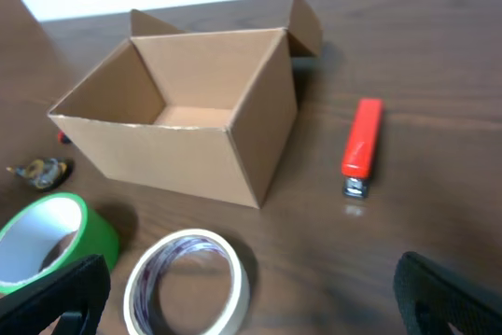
Moving the box located at x=175, y=116 over to the green roll requires a horizontal shift in the frame to the left.
Vertical direction in the photo, the box located at x=175, y=116 to the green roll: down.
